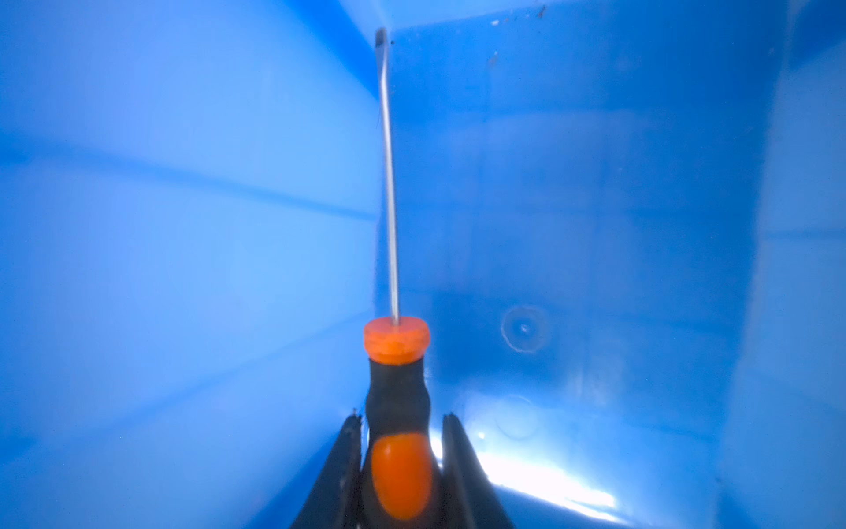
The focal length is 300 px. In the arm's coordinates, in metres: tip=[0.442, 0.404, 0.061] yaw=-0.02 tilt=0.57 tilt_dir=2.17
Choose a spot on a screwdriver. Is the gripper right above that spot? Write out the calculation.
Screwdriver: pixel (401, 476)
Going straight down, the gripper lands at: (433, 385)
Error right in the image: about 0.009 m (measured parallel to the ground, though from here the point appears left of the landing spot)
Error up in the image: about 0.006 m (measured parallel to the ground, though from here the point appears below the landing spot)
Image right, in the arm's axes = (cos(yaw), sin(yaw)) = (cos(-0.02), sin(-0.02)) = (1.000, -0.020)
Image up, in the arm's axes = (-sin(yaw), cos(yaw)) = (0.020, 1.000)
Move = error right * image right + error up * image up = 0.009 * (1.000, -0.020) + 0.006 * (0.020, 1.000) = (0.009, 0.006) m
Target = tip + move = (0.442, 0.404) + (0.009, 0.006) = (0.451, 0.410) m
Length of the move = sqrt(0.009^2 + 0.006^2) = 0.011 m
Lined up (within 0.02 m)? 0.011 < 0.02, so yes
